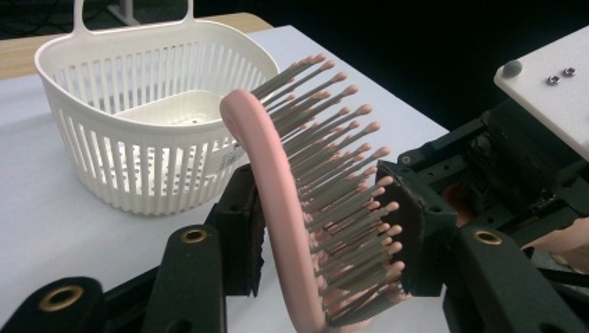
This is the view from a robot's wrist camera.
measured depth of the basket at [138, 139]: 170 millimeters
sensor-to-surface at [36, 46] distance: 346 millimeters
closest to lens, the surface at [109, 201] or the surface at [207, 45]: The surface at [109, 201]
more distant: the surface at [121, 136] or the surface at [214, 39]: The surface at [214, 39]
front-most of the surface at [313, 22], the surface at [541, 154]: The surface at [541, 154]
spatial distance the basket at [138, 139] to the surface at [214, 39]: 142 millimeters
